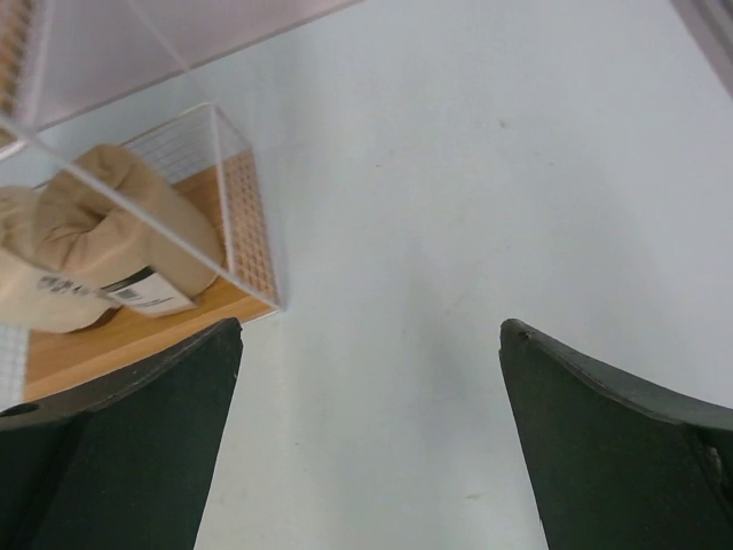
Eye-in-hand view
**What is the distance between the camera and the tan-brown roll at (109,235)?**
about 31.1 cm

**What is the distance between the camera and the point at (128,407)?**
about 8.2 cm

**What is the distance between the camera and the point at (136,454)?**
about 8.5 cm

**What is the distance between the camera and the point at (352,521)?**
about 31.0 cm

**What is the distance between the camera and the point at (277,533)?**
about 32.2 cm

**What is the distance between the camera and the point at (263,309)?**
about 38.9 cm

